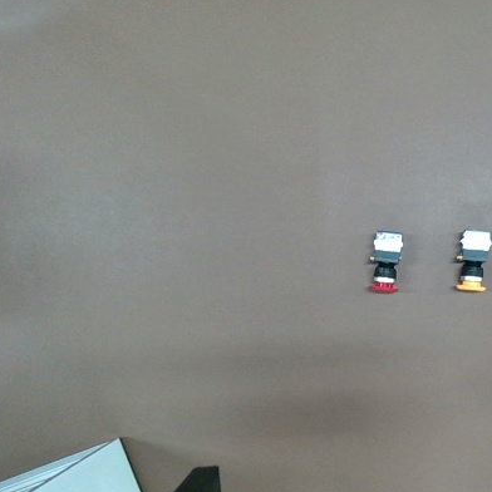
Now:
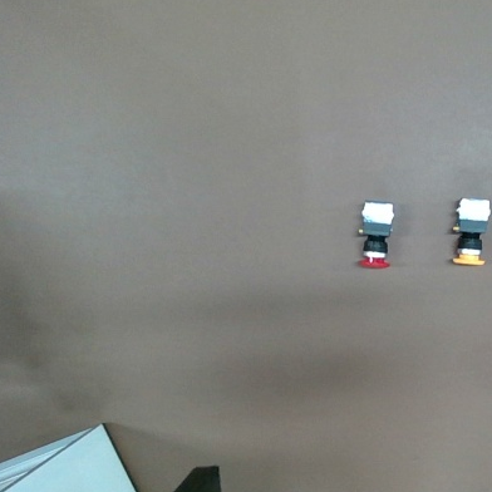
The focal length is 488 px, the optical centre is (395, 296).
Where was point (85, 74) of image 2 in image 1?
[129, 114]
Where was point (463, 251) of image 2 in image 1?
[466, 278]
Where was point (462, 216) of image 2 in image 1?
[465, 246]
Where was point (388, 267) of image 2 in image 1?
[396, 293]
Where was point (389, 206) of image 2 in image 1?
[399, 236]
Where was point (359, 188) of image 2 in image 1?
[371, 220]
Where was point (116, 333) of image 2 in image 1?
[138, 350]
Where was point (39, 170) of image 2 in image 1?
[79, 197]
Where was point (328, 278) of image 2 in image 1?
[340, 301]
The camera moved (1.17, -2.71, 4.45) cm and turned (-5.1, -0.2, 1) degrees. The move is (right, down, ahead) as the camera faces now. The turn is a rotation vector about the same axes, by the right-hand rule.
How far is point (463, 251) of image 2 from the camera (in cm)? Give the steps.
In image 1: (466, 278)
Lens distortion: small
Corrected for the turn = (466, 278) rotated by (5.1, 0.2, -1) degrees = (468, 233)
Disparity in y = 233 - 251 = -18 px
Pixels from centre = 233 - 296 = -63 px
Depth = (focal length * move down - pixels from centre * move ahead) / disparity = (488 * (-2.71) - (-63) * 4.45) / (-18) = (-1322.48 - (-280.35)) / (-18) = -1042.13 / (-18) = 57.9 cm
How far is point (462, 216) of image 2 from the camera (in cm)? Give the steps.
In image 1: (465, 246)
Lens distortion: small
Corrected for the turn = (465, 246) rotated by (5.1, 0.2, -1) degrees = (466, 200)
Disparity in y = 200 - 216 = -16 px
Pixels from centre = 200 - 296 = -96 px
Depth = (focal length * move down - pixels from centre * move ahead) / disparity = (488 * (-2.71) - (-96) * 4.45) / (-16) = (-1322.48 - (-427.2)) / (-16) = -895.28 / (-16) = 56.0 cm
